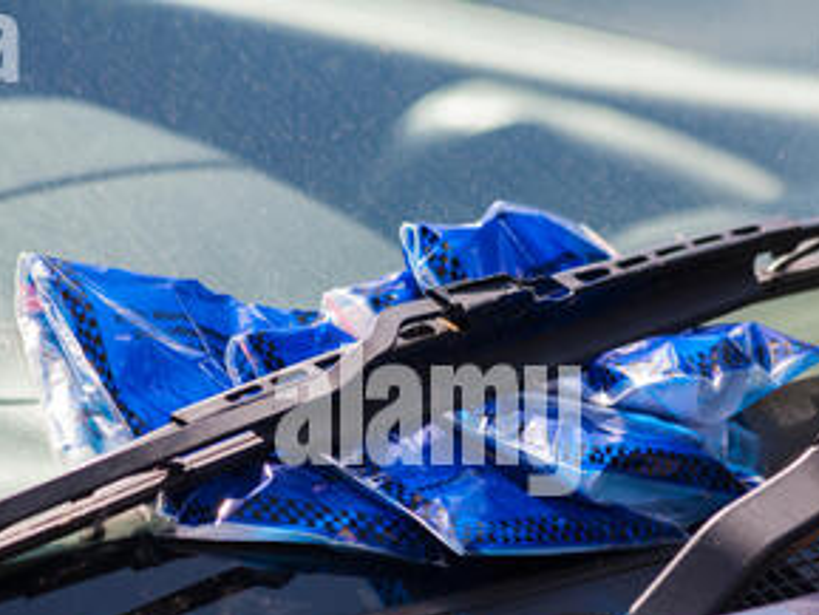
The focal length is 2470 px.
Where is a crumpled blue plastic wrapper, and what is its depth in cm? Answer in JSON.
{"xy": [415, 503], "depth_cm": 89.1}
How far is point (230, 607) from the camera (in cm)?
87.0
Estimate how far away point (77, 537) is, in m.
0.88
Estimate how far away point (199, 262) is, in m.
1.02
